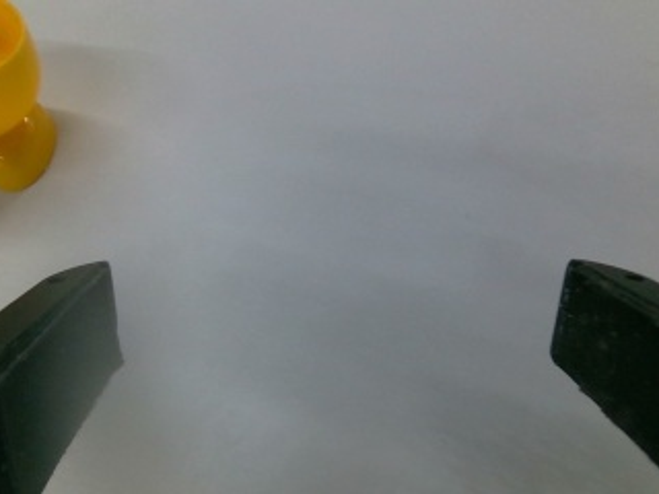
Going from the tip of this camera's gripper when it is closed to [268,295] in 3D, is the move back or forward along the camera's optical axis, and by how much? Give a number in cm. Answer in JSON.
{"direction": "forward", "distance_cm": 4.4}

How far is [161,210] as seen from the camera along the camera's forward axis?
0.177 meters

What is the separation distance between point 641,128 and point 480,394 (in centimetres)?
12.6

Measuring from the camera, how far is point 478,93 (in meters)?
0.197

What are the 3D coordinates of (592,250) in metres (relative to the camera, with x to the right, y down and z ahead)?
(0.088, 0.001, 0.159)

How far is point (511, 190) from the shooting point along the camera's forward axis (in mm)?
172

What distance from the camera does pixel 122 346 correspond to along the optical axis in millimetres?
151

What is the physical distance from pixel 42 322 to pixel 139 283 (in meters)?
0.100

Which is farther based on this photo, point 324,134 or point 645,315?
point 324,134

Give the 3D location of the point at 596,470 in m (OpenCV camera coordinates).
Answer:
(0.072, 0.061, 0.127)

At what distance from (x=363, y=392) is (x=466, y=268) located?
55 mm

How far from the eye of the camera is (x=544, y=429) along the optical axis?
132 millimetres

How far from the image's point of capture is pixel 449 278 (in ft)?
0.512

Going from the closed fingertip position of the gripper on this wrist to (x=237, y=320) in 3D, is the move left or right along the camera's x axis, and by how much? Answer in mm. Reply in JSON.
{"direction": "left", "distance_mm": 31}

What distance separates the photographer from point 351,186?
0.177 meters

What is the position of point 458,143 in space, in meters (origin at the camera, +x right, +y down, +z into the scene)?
(0.051, -0.042, 0.185)

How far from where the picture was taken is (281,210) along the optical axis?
0.570 feet

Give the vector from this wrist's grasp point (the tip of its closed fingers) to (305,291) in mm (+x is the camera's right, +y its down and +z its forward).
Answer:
(-8, 7, 44)

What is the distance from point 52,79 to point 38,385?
22.0 centimetres

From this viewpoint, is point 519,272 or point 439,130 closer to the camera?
point 519,272

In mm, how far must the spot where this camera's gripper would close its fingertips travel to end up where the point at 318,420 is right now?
50

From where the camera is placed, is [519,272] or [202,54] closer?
[519,272]

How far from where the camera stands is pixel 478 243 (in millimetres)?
162

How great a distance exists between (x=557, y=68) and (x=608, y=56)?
0.023m

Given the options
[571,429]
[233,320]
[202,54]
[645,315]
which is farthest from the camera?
[202,54]

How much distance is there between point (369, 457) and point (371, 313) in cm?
4.4

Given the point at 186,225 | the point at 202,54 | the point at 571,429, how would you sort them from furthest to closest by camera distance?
the point at 202,54
the point at 186,225
the point at 571,429
